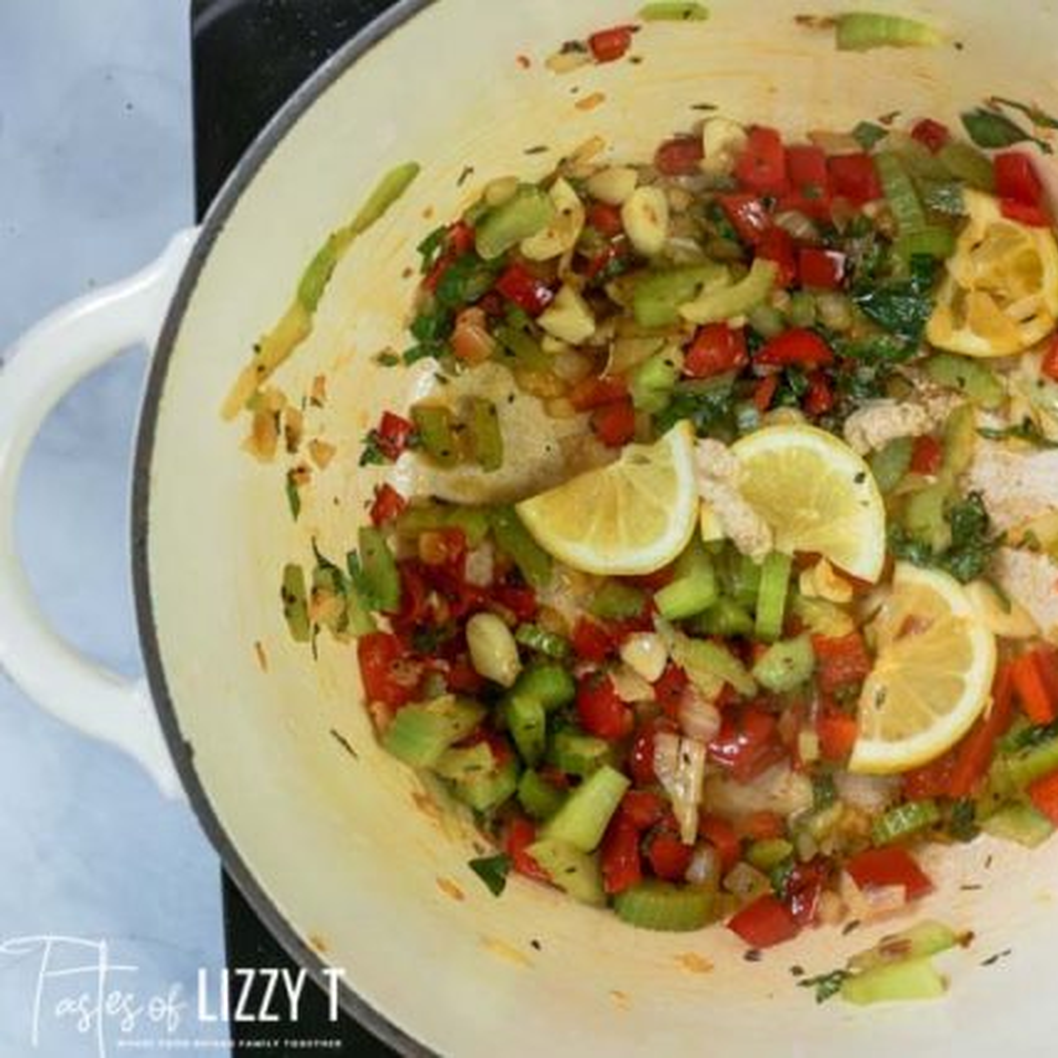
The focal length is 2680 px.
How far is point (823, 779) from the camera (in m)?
0.642
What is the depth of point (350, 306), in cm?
60.4
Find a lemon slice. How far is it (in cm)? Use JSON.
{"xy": [922, 675], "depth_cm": 63.0}
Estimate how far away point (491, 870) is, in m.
0.617
